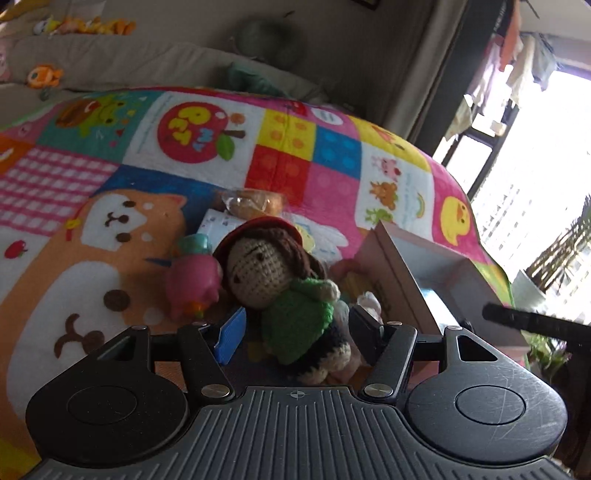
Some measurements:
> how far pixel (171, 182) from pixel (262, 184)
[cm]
14.3
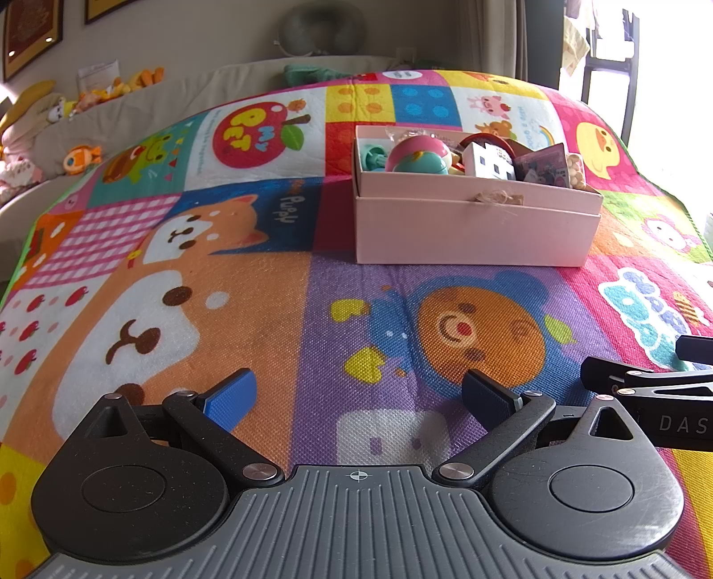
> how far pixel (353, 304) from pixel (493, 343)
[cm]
8.7
